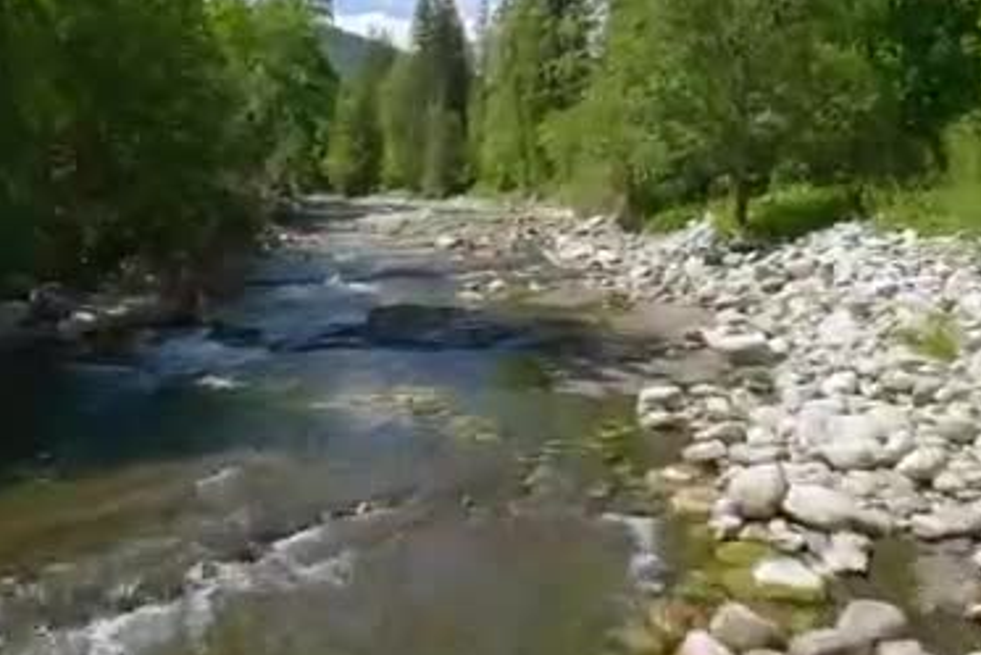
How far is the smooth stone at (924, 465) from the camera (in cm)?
705.9
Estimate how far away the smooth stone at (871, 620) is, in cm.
515.6
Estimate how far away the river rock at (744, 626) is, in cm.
516.4
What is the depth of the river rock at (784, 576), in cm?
578.5
